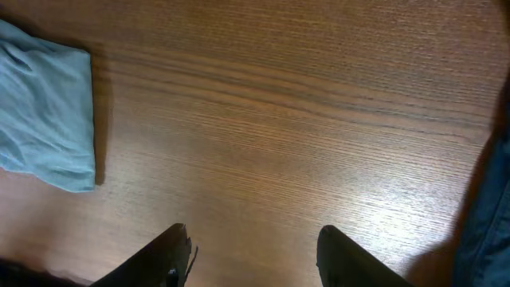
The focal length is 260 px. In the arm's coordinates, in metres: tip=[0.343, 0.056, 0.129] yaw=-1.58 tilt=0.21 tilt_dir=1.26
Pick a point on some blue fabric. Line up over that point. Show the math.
Blue fabric: pixel (46, 126)
Spot straight below the gripper: (286, 126)
Gap right in the picture ≈ -0.226 m
Gap up in the picture ≈ -0.008 m
Picture right, in the arm's axes = (cos(yaw), sin(yaw)) = (cos(-1.58), sin(-1.58)) = (-0.009, -1.000)
Picture up, in the arm's axes = (-sin(yaw), cos(yaw)) = (1.000, -0.009)
Move = gap right * picture right + gap up * picture up = -0.226 * (-0.009, -1.000) + (-0.008) * (1.000, -0.009) = (-0.006, 0.226) m
Target = tip + move = (0.343, 0.056) + (-0.006, 0.226) = (0.337, 0.282) m
Length of the move = sqrt((-0.006)^2 + 0.226^2) = 0.226 m
Lined up to begin with (within 0.02 m)? 0.226 >= 0.02, so no
